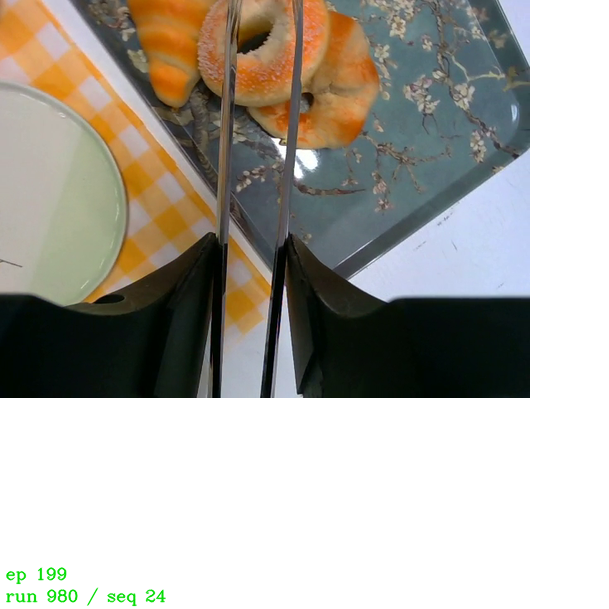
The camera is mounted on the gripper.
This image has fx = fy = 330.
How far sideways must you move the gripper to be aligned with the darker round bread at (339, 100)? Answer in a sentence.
The sideways correction needed to align the end effector with the darker round bread at (339, 100) is 66 mm to the right.
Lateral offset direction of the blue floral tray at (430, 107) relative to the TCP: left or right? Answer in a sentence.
With the gripper as reference, the blue floral tray at (430, 107) sits to the right.
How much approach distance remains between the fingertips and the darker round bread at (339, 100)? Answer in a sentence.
Along the tool axis, the darker round bread at (339, 100) sits beyond the tool tip by 153 mm.
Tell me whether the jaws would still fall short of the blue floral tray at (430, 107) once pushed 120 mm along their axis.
Yep.
